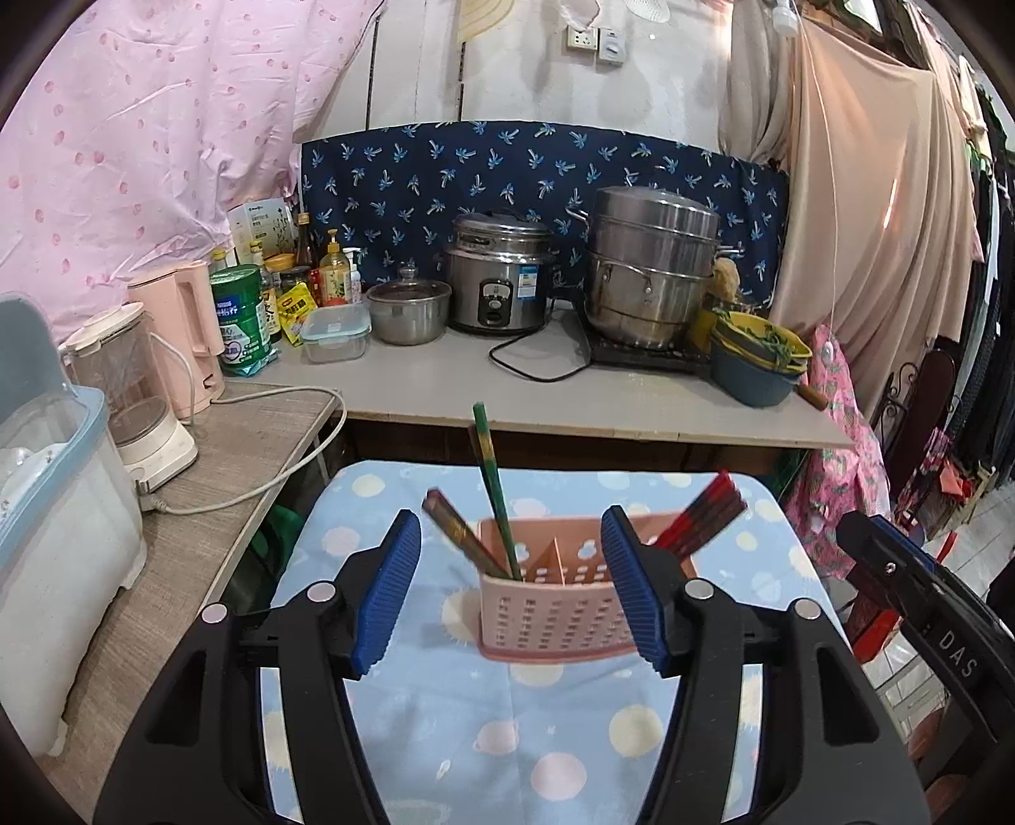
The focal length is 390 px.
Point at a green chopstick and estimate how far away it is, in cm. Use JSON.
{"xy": [488, 468], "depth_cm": 27.1}
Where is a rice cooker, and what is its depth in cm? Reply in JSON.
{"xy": [498, 262], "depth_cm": 77.2}
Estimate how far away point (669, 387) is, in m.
0.746
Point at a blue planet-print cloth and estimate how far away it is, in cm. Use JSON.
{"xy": [467, 737], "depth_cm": 24.6}
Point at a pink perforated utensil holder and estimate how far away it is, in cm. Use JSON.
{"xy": [537, 622], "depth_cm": 27.5}
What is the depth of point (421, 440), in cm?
68.0
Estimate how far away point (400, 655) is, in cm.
31.2
